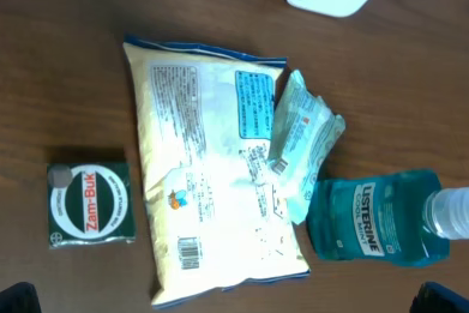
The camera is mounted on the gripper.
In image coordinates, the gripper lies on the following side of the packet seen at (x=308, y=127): left.
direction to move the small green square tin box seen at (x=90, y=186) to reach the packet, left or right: right
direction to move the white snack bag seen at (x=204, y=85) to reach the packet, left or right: right
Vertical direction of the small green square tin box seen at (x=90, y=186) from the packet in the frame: down
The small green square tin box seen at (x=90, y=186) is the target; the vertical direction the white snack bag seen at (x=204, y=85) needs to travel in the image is down.
